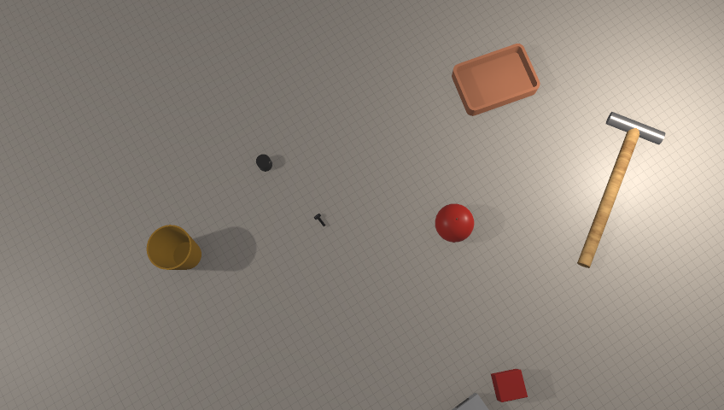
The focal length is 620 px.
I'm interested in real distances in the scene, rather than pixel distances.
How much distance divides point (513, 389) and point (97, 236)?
859mm

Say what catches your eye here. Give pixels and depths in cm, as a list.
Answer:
- cube (509, 385): 110.8 cm
- cylinder (264, 162): 123.6 cm
- hammer (615, 178): 120.7 cm
- tray (495, 79): 128.4 cm

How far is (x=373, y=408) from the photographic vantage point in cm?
115.3

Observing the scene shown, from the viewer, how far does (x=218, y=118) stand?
1291mm

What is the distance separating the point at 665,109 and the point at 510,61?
0.327 meters

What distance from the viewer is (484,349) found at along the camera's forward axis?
3.837 feet

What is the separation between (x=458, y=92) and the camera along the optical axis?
127.8 centimetres

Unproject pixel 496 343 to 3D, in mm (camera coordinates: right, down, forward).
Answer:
(255, 263, 1171)

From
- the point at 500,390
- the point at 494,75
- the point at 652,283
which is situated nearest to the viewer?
the point at 500,390

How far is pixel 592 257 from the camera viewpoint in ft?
3.862

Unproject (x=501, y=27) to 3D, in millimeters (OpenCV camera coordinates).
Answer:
(297, -377, 1313)

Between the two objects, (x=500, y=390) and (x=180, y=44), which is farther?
(x=180, y=44)

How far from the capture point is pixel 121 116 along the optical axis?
4.262 feet

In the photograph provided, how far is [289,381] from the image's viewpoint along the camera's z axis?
46.04 inches

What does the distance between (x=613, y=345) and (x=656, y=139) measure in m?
0.414

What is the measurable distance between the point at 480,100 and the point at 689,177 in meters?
0.440

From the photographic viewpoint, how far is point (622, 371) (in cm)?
115.2

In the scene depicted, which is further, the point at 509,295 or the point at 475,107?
the point at 475,107
